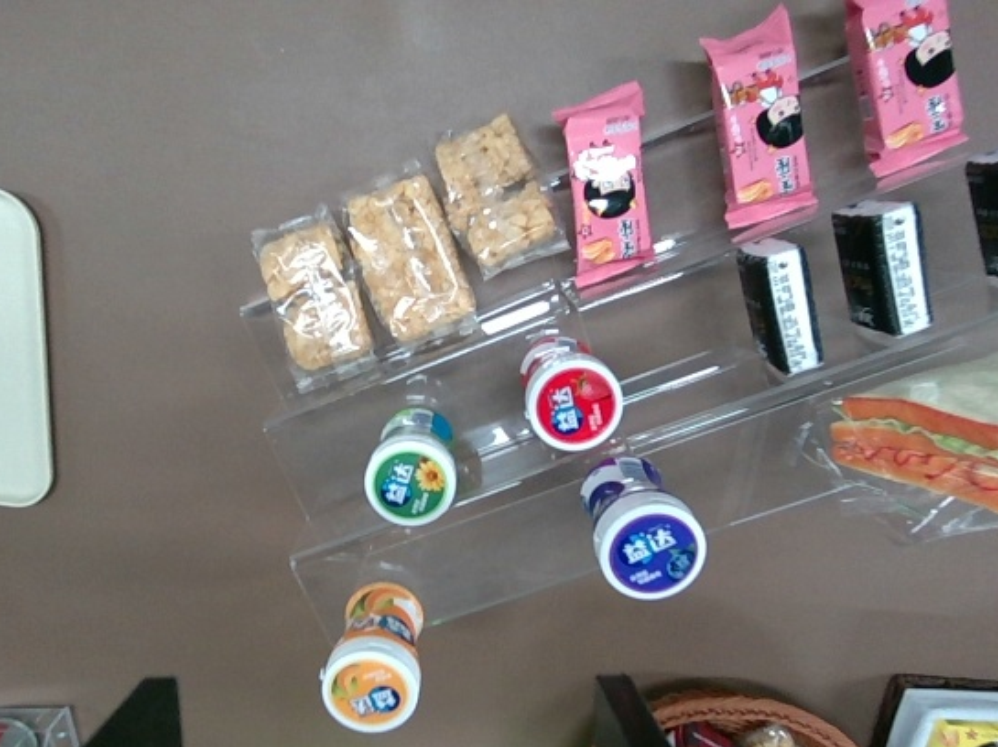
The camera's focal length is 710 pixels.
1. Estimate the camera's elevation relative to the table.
The camera is at 22.2 inches.
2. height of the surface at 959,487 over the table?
Its height is 8.6 inches.
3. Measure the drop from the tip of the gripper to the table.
I'd estimate 17.0 inches.
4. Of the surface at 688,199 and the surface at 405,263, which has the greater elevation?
It's the surface at 405,263.
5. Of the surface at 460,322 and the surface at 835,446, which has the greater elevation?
It's the surface at 835,446.
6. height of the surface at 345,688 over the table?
Its height is 9.2 inches.
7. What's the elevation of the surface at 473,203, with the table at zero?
It's 1.5 inches up.
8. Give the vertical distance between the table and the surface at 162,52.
Its height is 0.0 inches.
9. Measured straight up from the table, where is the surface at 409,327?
Its height is 2.0 inches.
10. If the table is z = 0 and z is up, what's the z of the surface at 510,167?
It's 1.3 inches up.
